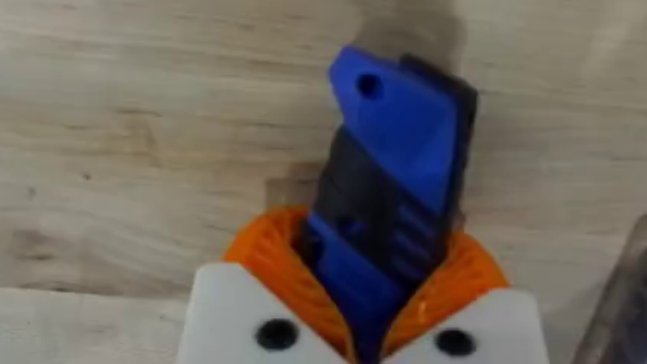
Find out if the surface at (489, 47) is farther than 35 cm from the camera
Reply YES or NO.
NO
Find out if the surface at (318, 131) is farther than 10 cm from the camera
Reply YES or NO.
YES
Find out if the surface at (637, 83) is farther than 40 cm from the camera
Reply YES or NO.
NO
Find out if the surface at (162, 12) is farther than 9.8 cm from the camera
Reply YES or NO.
YES
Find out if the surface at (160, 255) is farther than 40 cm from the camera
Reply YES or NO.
NO
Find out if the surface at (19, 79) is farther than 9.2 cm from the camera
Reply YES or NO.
YES
